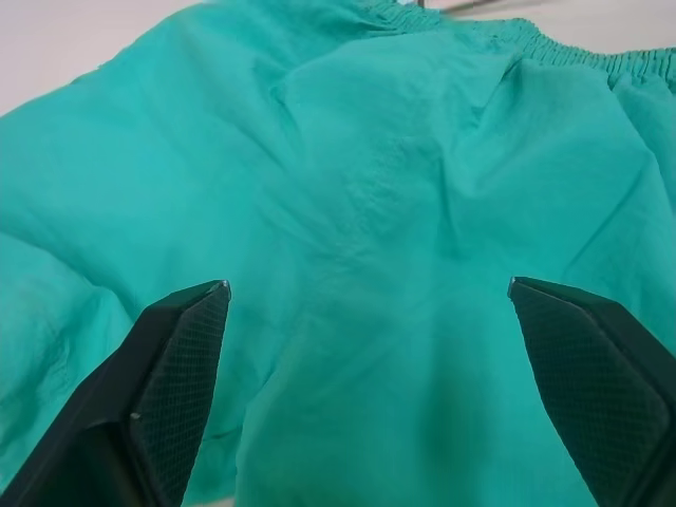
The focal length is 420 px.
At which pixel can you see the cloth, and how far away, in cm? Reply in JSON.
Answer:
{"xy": [370, 211], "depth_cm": 17.3}

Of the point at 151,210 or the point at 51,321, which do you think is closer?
the point at 51,321

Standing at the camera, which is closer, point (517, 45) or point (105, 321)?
point (105, 321)

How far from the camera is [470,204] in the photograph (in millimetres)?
163

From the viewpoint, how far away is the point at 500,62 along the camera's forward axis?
20.1 cm

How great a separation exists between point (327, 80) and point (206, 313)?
0.475ft

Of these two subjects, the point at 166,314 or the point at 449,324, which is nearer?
the point at 166,314

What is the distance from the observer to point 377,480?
13.1 centimetres

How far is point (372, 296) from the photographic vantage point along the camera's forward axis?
159 mm

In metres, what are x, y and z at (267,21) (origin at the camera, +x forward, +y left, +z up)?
(0.225, 0.038, 0.127)

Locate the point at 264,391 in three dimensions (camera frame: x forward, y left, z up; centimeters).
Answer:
(14.6, 2.6, -4.7)

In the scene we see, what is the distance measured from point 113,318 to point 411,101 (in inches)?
5.88

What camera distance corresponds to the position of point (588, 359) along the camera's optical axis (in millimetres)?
73

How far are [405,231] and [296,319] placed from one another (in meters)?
0.056

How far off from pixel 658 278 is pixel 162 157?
209mm

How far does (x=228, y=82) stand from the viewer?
20.8cm

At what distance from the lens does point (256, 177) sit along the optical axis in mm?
187

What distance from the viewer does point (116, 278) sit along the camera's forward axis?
16.6cm
